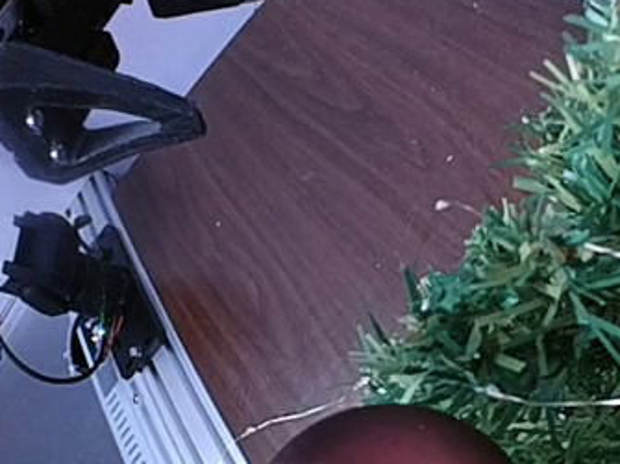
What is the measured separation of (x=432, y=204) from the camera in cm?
46.9

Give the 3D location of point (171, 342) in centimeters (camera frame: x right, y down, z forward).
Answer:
(-13.5, 10.7, 59.4)

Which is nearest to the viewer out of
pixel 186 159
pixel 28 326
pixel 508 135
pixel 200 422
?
pixel 508 135

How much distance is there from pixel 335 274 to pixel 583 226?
401 mm

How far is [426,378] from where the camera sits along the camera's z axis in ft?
0.405

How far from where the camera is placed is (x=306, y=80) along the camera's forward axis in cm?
61.2

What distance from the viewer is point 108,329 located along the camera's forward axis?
64.3 centimetres

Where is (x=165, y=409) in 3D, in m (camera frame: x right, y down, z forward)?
(-0.138, 0.165, 0.566)

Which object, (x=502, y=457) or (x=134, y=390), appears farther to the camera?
(x=134, y=390)

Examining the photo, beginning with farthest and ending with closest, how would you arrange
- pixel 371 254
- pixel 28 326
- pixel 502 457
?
pixel 28 326, pixel 371 254, pixel 502 457

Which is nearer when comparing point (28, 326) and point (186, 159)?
point (186, 159)

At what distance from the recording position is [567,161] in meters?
0.118

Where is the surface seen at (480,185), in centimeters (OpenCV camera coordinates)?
(12.4, -3.4, 44.8)

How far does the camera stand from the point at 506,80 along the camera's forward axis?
466mm

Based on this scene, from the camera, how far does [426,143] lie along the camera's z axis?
0.494 m

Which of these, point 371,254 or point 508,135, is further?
point 371,254

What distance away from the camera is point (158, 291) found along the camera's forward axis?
638 mm

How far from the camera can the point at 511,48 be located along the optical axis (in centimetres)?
47.5

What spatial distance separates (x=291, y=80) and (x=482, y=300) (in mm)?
541

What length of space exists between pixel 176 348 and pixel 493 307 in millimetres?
509

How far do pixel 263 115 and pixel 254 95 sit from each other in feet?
0.122

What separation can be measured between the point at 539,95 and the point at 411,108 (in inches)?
4.46

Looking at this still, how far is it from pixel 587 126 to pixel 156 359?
1.801ft
